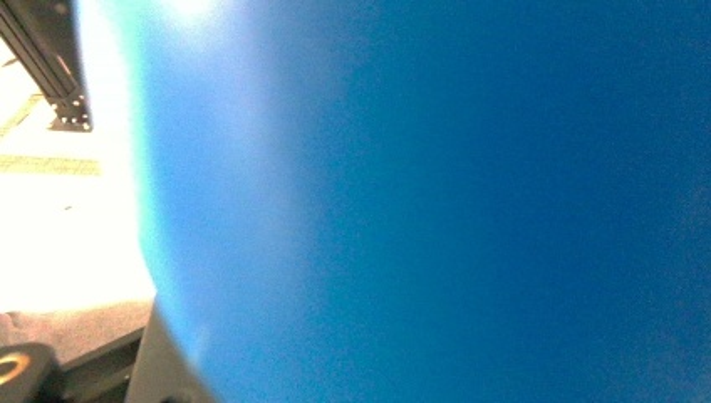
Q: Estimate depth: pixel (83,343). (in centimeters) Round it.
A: 33 cm
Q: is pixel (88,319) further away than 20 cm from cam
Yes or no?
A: Yes
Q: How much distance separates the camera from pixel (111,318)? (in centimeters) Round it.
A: 36 cm
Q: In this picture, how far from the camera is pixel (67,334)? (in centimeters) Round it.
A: 34 cm
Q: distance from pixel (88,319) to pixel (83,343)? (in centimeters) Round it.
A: 3 cm
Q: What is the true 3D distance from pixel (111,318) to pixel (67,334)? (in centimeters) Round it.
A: 4 cm
